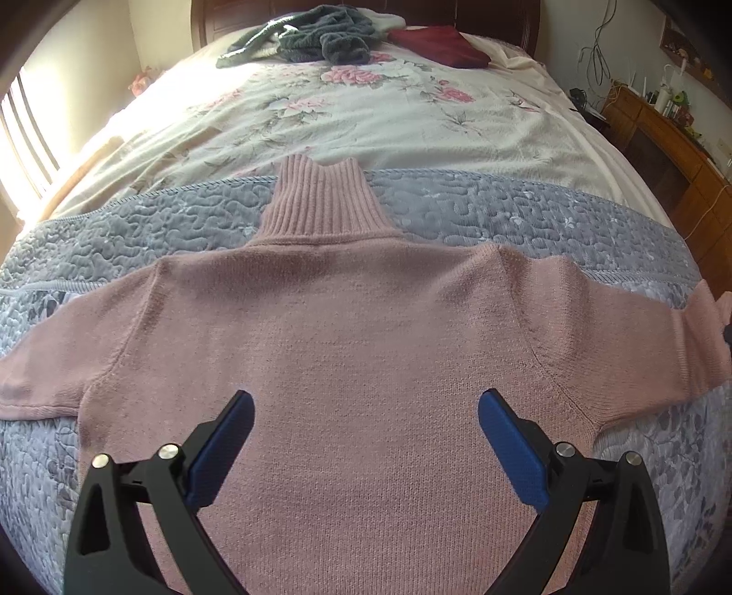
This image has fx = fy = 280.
which is deeper the point at 331,497 or the point at 428,81
Answer: The point at 428,81
which is deeper the point at 585,444 or the point at 487,239
Answer: The point at 487,239
which is deeper the point at 397,331 or the point at 463,449
Answer: The point at 397,331
How far does the point at 155,448 lie from the point of view of this shot? Say it as you would aloud.
Answer: Sixteen centimetres
How far is the point at 463,449 away from the point at 331,497? Say it as you would aloud.
Answer: Ten centimetres
Estimate the true distance between the point at 487,239 and the point at 428,81. Say it as you would aloud.
Answer: Fifty-two centimetres
